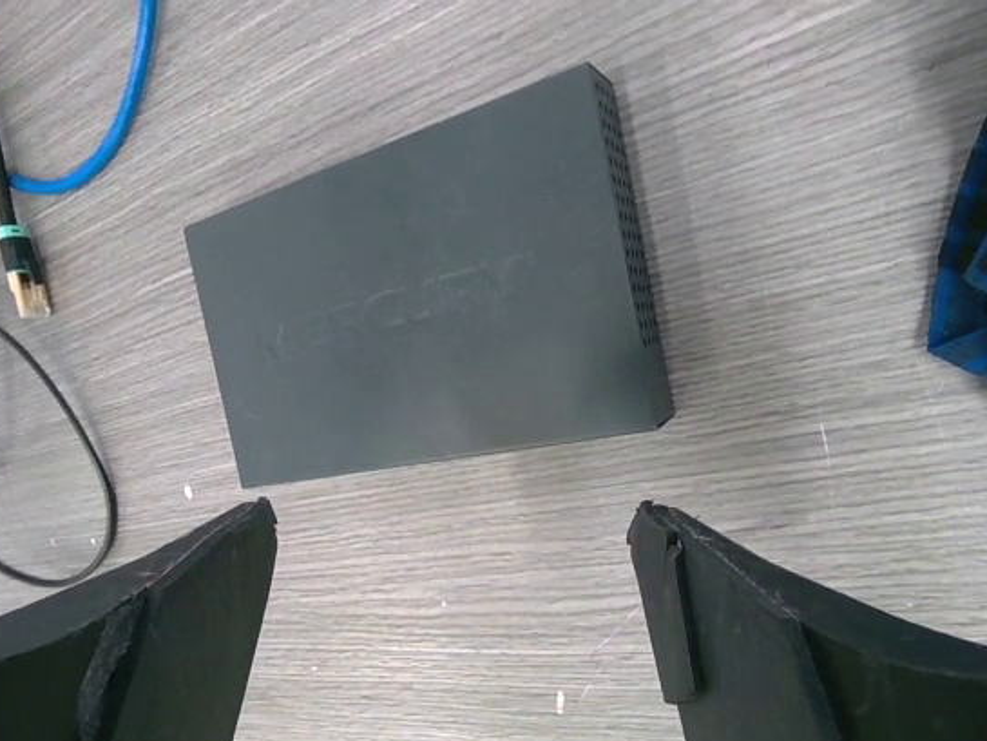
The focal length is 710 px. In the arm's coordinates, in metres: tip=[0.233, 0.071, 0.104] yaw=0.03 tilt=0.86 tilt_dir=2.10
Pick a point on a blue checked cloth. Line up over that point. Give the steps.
Blue checked cloth: at (986, 327)
Where the gripper would land: (595, 455)
Gap right in the image: about 0.098 m
Gap up in the image: about 0.041 m
Image right, in the arm's axes = (cos(yaw), sin(yaw)) = (cos(0.03), sin(0.03)) = (1.000, 0.030)
Image up, in the arm's axes = (-sin(yaw), cos(yaw)) = (-0.030, 1.000)
Move = gap right * image right + gap up * image up = 0.098 * (1.000, 0.030) + 0.041 * (-0.030, 1.000) = (0.097, 0.044) m
New position = tip + move = (0.233, 0.071) + (0.097, 0.044) = (0.330, 0.115) m
Length of the move = sqrt(0.097^2 + 0.044^2) = 0.107 m
Lined up before the move (within 0.02 m)? 0.107 >= 0.02, so no
